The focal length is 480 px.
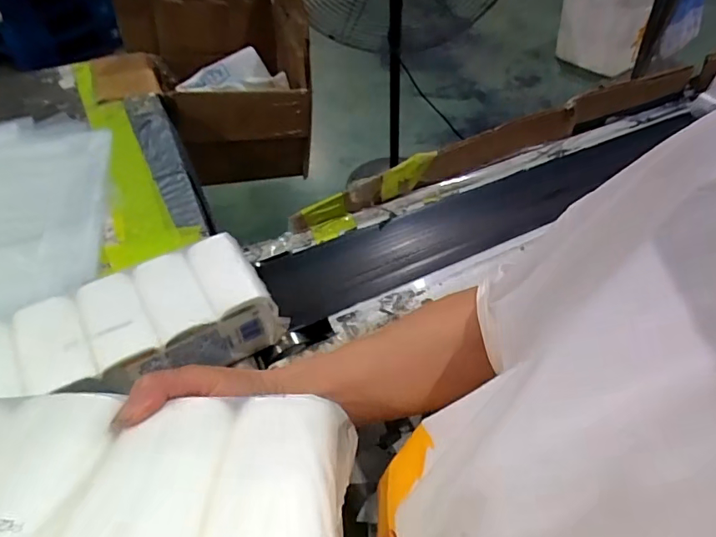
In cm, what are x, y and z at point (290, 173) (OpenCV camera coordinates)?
(-20.2, -29.3, 148.3)

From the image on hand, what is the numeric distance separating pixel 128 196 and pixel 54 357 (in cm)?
38.0

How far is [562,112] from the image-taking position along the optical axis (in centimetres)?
91.1

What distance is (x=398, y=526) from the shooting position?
0.235m

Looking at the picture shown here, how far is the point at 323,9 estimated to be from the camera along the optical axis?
209.8cm

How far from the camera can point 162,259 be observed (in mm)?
603

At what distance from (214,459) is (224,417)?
2.9cm

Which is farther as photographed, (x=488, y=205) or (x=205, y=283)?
(x=488, y=205)

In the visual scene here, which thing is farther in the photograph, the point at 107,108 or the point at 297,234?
the point at 107,108

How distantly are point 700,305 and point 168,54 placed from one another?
1.509 meters

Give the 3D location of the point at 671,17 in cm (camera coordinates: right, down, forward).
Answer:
(90.9, -73.0, 130.5)

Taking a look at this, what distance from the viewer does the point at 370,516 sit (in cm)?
108.9

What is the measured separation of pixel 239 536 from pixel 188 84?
4.135 feet

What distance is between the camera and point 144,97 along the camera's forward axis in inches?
42.32

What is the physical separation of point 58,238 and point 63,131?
1.167ft

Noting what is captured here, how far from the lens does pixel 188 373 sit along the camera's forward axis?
313 millimetres

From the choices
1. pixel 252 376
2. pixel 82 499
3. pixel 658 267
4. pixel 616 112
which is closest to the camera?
pixel 658 267

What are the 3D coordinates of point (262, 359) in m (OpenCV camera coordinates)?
(-0.122, 0.117, 0.642)

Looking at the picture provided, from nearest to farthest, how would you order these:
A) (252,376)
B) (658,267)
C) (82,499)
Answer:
1. (658,267)
2. (82,499)
3. (252,376)

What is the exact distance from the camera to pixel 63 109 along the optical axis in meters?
1.050

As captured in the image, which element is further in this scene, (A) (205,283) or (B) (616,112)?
(B) (616,112)

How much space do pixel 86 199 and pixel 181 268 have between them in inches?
13.11

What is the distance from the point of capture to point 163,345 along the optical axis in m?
0.535
